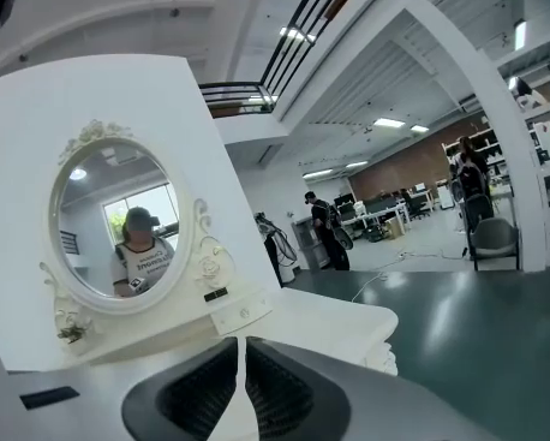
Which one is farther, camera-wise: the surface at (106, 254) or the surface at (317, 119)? The surface at (317, 119)
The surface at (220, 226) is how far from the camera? 565 millimeters
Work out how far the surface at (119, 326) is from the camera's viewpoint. 352 millimeters
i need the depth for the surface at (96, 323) 319 millimeters
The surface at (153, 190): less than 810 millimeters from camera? Yep
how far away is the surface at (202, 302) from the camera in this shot 476 millimeters
